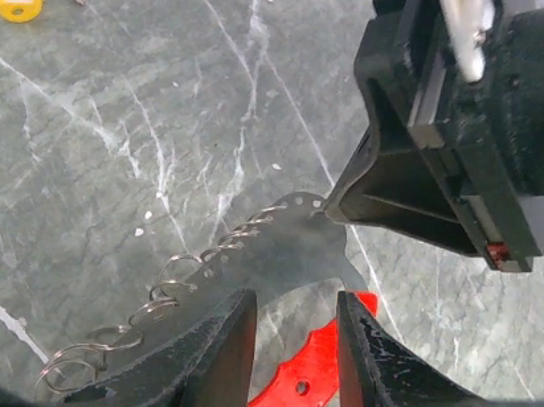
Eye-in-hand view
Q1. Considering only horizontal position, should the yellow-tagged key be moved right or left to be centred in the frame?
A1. right

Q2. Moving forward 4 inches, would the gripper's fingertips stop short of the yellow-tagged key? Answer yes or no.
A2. yes

